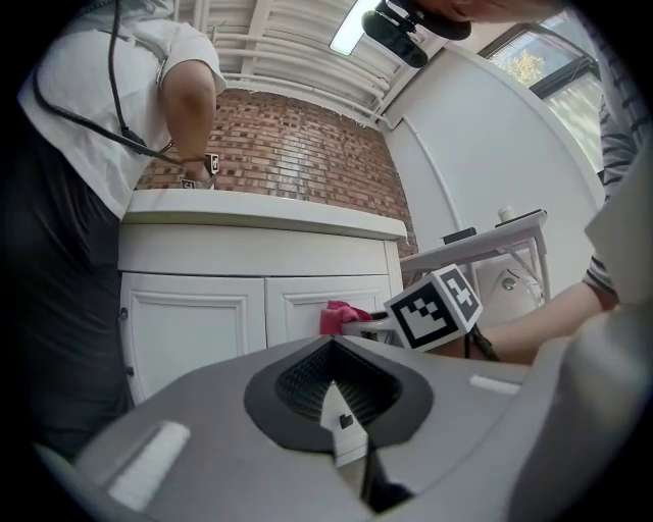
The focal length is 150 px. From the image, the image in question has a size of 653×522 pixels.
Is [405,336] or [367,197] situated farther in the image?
[367,197]

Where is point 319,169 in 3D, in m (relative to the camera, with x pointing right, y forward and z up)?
(-0.051, 1.048, 0.655)

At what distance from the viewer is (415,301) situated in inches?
5.41

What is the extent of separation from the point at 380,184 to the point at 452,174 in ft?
2.081

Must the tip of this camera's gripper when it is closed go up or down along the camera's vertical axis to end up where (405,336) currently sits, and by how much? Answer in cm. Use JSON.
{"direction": "down", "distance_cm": 2.7}

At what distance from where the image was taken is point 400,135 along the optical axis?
140.7 centimetres

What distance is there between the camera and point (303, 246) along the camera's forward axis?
323 mm

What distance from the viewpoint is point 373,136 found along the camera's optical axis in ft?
5.118

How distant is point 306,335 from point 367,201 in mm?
1134

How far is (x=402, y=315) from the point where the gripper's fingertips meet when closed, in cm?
7.9

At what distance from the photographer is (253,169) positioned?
841mm

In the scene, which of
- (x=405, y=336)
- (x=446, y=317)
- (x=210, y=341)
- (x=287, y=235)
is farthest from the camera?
(x=287, y=235)

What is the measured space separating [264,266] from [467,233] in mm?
828

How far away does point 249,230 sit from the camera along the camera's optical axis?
11.22 inches

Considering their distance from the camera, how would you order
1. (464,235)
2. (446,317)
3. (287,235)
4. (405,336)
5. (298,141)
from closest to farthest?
(446,317), (405,336), (287,235), (464,235), (298,141)

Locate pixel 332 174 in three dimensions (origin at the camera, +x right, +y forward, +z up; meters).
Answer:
(0.040, 1.081, 0.630)

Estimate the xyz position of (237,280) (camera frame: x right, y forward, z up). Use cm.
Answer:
(-16.3, 25.5, -4.2)

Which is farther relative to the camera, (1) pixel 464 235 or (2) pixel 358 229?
(1) pixel 464 235

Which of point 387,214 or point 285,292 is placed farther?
point 387,214

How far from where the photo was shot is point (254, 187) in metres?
0.817

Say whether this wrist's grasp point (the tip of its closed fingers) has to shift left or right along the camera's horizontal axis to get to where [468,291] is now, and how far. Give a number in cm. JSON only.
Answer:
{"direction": "right", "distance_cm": 15.0}

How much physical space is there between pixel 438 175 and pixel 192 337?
1676 millimetres

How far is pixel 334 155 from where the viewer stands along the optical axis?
1156mm

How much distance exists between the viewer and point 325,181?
1.038m

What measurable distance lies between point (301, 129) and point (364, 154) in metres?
0.652

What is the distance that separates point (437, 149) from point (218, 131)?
1831 mm

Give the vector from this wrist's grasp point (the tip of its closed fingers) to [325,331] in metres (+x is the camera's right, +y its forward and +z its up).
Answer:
(-0.009, 0.144, -0.077)
